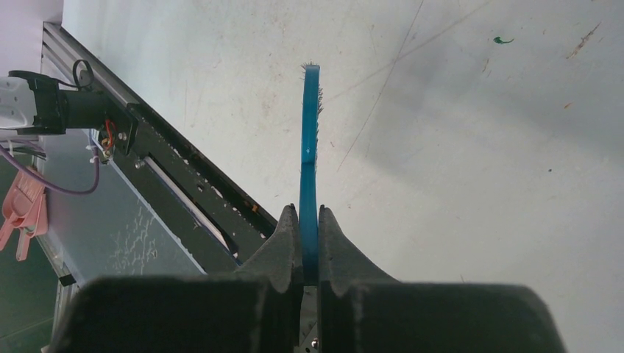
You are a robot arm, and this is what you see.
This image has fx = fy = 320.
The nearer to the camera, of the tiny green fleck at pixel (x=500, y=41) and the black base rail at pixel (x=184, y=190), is the tiny green fleck.
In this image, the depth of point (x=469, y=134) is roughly 9.7in.
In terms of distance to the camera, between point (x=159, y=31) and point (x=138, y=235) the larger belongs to point (x=138, y=235).
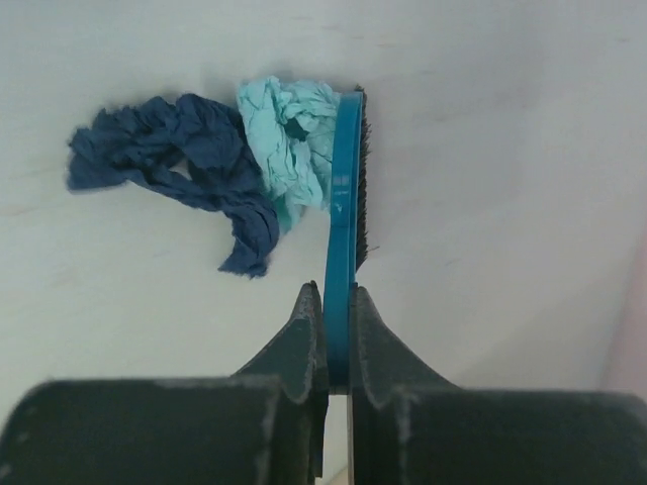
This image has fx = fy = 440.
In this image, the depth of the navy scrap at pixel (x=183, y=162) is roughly 7.7in.
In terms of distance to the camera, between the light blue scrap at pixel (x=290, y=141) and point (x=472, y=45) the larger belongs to point (x=472, y=45).
